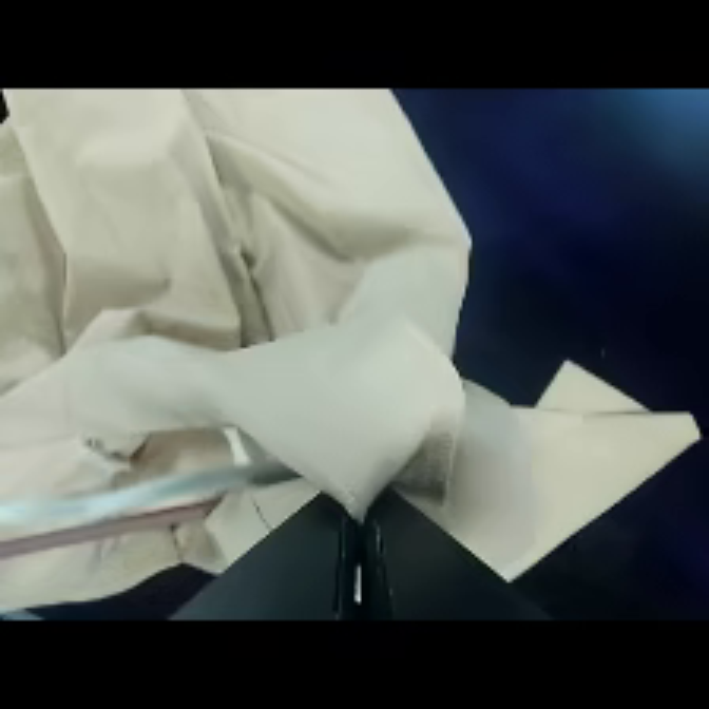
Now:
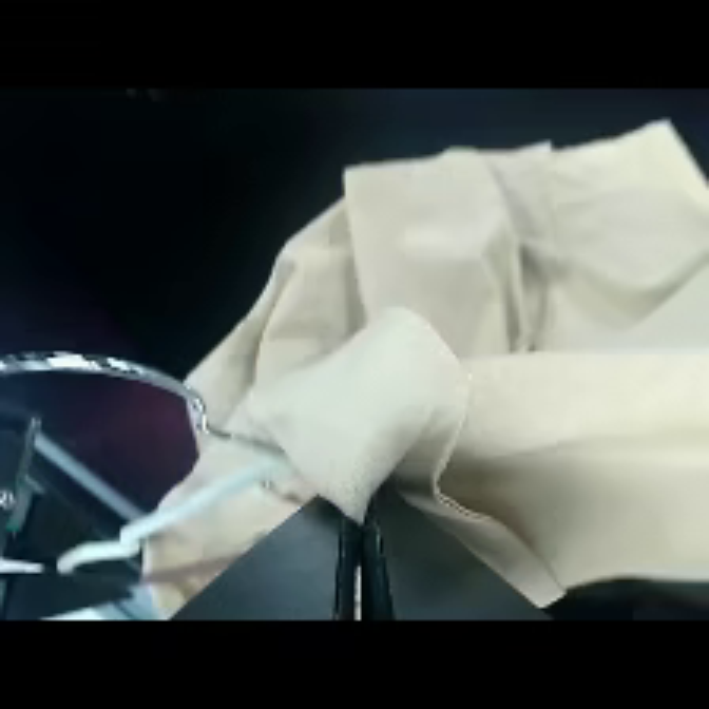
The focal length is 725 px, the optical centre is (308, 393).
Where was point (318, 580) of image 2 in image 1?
on the gripper
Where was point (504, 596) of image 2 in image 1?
on the gripper
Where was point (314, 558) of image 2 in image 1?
on the gripper
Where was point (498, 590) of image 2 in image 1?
on the gripper
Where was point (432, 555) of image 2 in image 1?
on the gripper
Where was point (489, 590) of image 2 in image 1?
on the gripper
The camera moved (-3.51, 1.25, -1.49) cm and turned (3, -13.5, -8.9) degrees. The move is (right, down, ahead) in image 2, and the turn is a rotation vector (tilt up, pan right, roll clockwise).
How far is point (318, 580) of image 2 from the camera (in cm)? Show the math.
Match in image 1: it moves with the camera, so can't triangulate
Depth: about 12.0 cm
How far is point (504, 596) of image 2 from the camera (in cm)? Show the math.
Match in image 1: it moves with the camera, so can't triangulate
Depth: about 11.1 cm
